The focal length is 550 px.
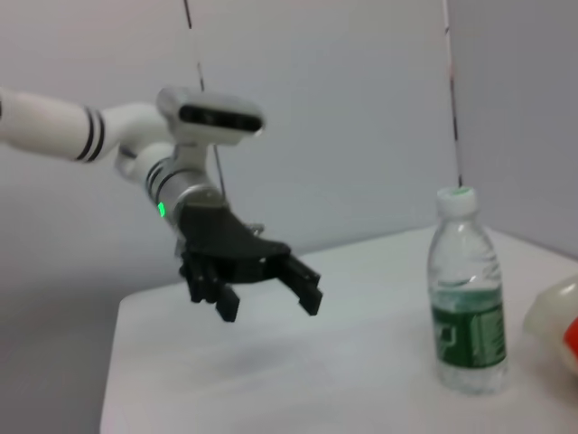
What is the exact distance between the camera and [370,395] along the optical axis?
498 mm

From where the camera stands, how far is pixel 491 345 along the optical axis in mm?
457

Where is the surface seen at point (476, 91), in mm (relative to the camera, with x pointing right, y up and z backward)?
(281, 196, -853)

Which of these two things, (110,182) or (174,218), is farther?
(110,182)

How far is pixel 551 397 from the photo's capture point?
458 mm

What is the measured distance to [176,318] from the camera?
73.9 cm

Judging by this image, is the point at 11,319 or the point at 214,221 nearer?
the point at 214,221

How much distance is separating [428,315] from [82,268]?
1.703 ft

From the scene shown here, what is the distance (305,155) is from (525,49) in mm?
347

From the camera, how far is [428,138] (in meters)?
0.926

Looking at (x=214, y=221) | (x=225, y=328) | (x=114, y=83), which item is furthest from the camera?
(x=114, y=83)

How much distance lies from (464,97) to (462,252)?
20.17 inches

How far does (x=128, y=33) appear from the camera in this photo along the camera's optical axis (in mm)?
774

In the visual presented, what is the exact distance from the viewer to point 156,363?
623 mm

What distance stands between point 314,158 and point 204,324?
331 millimetres

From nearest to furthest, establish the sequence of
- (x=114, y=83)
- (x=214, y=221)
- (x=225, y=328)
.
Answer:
1. (x=214, y=221)
2. (x=225, y=328)
3. (x=114, y=83)

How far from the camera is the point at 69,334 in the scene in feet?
2.809

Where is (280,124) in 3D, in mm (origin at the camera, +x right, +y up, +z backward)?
(-23, 148, -859)

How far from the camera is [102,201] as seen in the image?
821 mm

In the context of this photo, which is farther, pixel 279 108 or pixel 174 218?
pixel 279 108

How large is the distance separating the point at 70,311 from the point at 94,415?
184 mm

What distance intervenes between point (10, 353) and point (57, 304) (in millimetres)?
105

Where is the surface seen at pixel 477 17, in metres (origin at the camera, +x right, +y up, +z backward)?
(0.267, 0.295, -0.810)
